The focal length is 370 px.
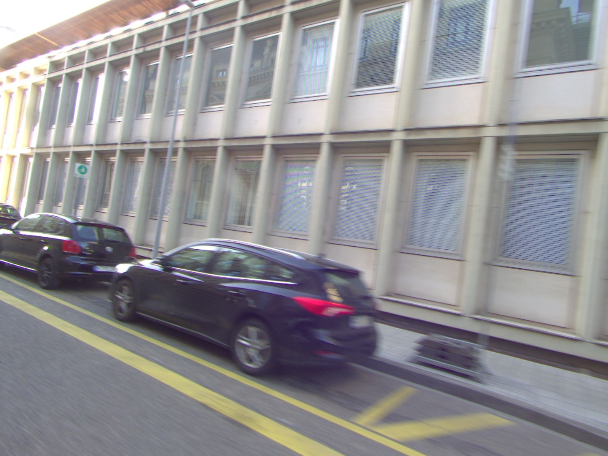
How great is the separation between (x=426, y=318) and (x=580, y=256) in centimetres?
299

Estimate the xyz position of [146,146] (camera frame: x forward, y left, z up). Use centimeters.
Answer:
(1413, 574, 285)

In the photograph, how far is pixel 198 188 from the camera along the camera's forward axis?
44.3 ft

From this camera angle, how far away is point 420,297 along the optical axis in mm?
8075

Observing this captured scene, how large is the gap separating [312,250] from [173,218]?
5803mm

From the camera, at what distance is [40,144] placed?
1993cm

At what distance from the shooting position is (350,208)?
30.8ft

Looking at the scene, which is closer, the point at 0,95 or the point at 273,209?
the point at 273,209

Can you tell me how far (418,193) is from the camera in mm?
8419

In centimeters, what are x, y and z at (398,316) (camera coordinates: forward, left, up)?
(819, -210, -189)

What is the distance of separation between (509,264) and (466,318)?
1.34m

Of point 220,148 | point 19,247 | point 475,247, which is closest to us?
point 475,247

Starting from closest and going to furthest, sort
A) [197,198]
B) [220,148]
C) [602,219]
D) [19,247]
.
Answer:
1. [602,219]
2. [19,247]
3. [220,148]
4. [197,198]

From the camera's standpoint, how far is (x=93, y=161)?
1639 cm

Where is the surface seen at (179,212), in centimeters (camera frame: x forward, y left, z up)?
(1305, 423, 50)

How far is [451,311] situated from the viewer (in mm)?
7416

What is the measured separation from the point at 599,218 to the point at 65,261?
9.65 meters

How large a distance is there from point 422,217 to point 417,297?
5.63 ft

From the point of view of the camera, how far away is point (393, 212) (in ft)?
27.7

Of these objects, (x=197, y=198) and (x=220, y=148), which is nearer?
(x=220, y=148)

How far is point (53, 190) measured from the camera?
1875 centimetres

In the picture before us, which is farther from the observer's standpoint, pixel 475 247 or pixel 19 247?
pixel 19 247

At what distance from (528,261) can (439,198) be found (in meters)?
2.15
